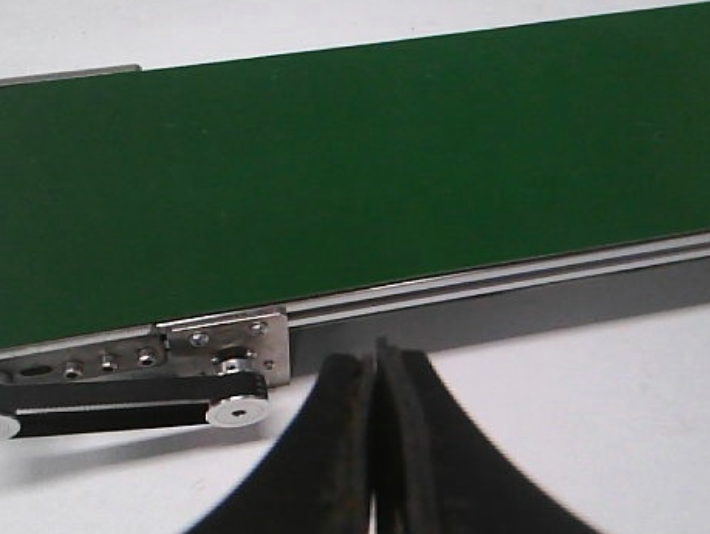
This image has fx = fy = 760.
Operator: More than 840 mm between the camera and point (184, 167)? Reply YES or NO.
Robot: NO.
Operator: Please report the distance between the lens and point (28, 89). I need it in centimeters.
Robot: 38.0 cm.
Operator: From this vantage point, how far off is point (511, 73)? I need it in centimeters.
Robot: 39.2 cm.
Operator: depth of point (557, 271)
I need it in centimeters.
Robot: 33.7 cm.
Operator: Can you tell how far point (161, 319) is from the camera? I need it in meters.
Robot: 0.311 m.
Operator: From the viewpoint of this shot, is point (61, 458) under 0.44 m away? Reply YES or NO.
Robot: YES.
